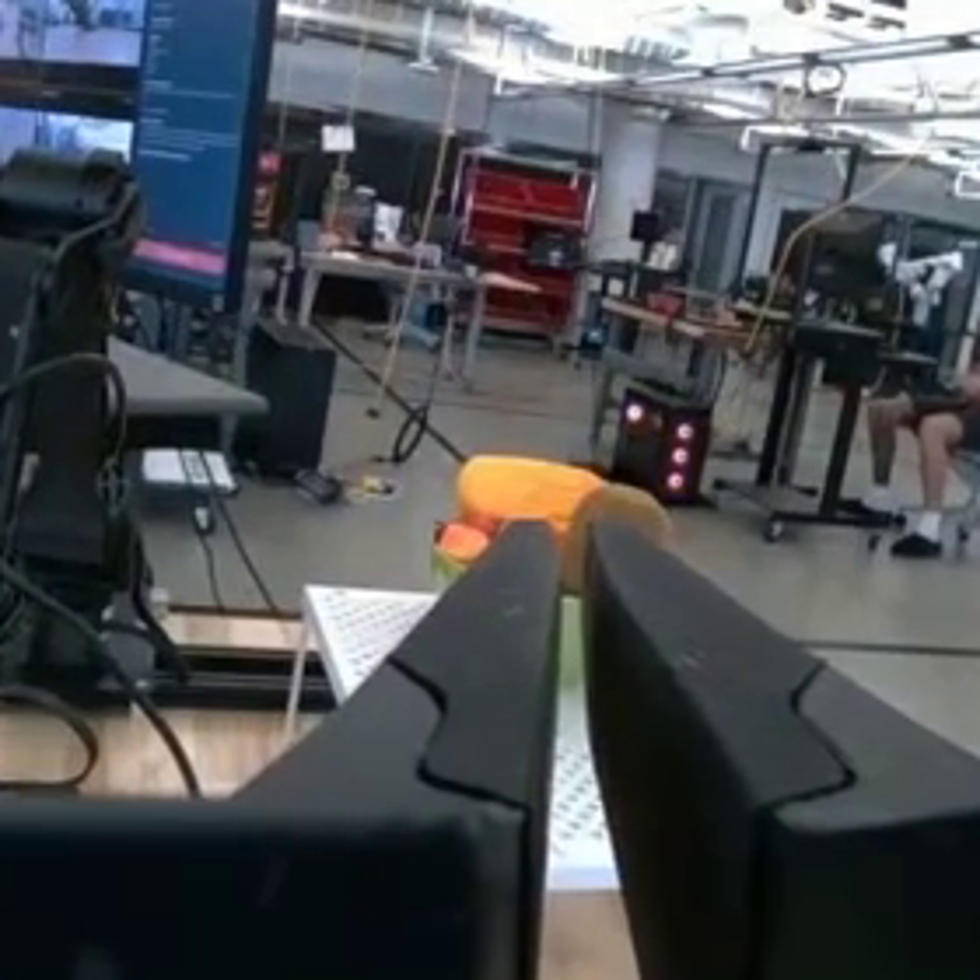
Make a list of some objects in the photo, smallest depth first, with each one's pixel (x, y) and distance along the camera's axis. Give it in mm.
- black computer tower: [292, 369]; 4451 mm
- black computer monitor: [838, 260]; 5198 mm
- black computer tower: [663, 442]; 5235 mm
- white column: [628, 155]; 5557 mm

